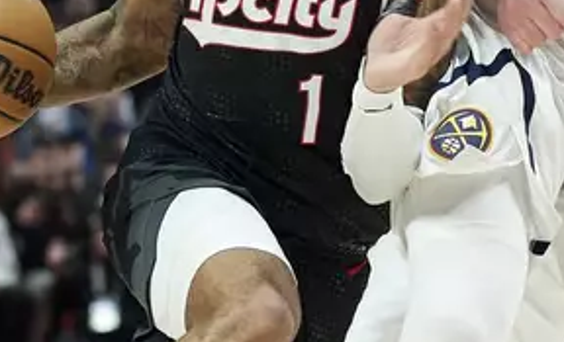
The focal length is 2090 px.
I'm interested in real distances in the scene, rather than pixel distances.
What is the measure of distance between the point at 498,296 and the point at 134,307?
7.74m

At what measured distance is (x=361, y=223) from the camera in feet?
17.3

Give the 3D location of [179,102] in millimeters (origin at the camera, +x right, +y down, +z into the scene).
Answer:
(-257, -172, 5241)

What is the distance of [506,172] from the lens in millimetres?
4468

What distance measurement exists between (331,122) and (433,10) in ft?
1.67

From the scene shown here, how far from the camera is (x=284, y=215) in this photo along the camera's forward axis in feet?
17.0

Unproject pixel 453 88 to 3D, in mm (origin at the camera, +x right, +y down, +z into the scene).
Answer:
(377, -181, 4597)

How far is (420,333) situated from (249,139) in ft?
3.30

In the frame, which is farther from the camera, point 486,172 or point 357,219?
point 357,219

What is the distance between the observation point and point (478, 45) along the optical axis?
470 cm

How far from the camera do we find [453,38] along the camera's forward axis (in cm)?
437

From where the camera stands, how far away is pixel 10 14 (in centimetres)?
518

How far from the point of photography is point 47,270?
13.1 meters

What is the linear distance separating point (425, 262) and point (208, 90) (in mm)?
976

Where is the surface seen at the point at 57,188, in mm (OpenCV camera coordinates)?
(-1411, 110, 13222)

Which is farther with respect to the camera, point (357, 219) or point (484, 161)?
point (357, 219)

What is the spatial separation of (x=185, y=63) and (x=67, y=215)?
315 inches

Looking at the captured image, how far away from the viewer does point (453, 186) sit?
447 cm

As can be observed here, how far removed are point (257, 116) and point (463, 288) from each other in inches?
38.7

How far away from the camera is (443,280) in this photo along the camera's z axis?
14.2 feet
